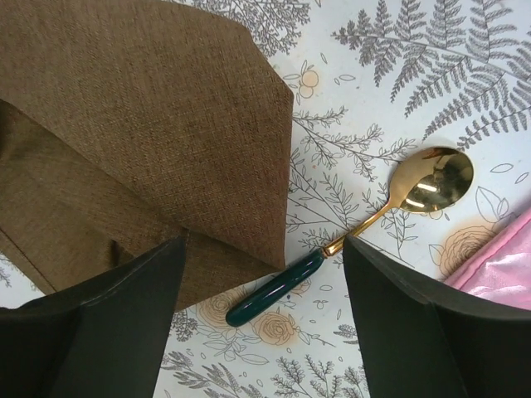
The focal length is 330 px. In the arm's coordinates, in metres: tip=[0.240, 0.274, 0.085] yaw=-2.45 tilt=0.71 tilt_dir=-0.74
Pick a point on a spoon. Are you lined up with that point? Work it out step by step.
Spoon: pixel (432, 178)
Where the gripper would land, going straight down: (270, 227)
Offset right in the image ≈ 0.088 m
Offset up in the image ≈ 0.027 m
Image right, in the arm's axes = (cos(yaw), sin(yaw)) = (cos(-2.45), sin(-2.45)) = (-0.770, -0.638)
Image up, in the arm's axes = (-sin(yaw), cos(yaw)) = (0.638, -0.770)
Move = offset right × image right + offset up × image up = 0.088 × (-0.770, -0.638) + 0.027 × (0.638, -0.770) = (-0.051, -0.077) m
Target = tip + move = (0.240, 0.274) + (-0.051, -0.077) = (0.189, 0.197) m
Distance to move = √((-0.051)² + (-0.077)²) = 0.092 m
Lined up (within 0.02 m)? 0.092 ≥ 0.02, so no
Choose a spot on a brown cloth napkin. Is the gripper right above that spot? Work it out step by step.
Brown cloth napkin: pixel (146, 111)
Where the gripper would land, going straight down: (270, 227)
Offset right in the image ≈ -0.059 m
Offset up in the image ≈ 0.061 m
Image right, in the arm's axes = (cos(yaw), sin(yaw)) = (cos(-2.45), sin(-2.45)) = (-0.770, -0.638)
Image up, in the arm's axes = (-sin(yaw), cos(yaw)) = (0.638, -0.770)
Move = offset right × image right + offset up × image up = -0.059 × (-0.770, -0.638) + 0.061 × (0.638, -0.770) = (0.084, -0.009) m
Target = tip + move = (0.240, 0.274) + (0.084, -0.009) = (0.324, 0.265) m
Distance to move = √(0.084² + (-0.009)²) = 0.084 m
Lined up (within 0.02 m)? 0.084 ≥ 0.02, so no
